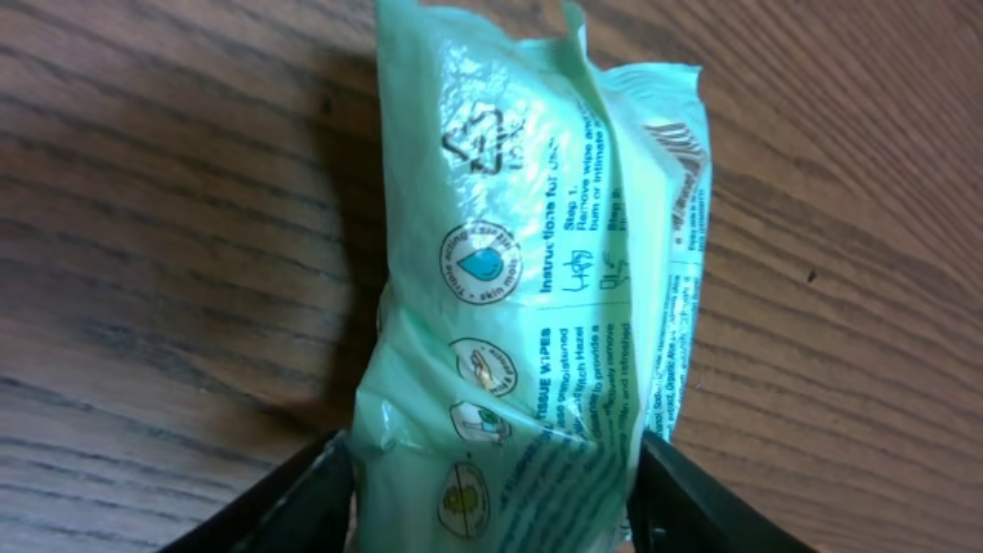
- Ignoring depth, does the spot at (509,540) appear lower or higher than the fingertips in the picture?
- Lower.
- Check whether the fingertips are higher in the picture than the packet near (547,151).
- No.
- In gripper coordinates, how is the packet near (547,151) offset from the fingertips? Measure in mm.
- Right by 10 millimetres, up by 56 millimetres, forward by 6 millimetres.
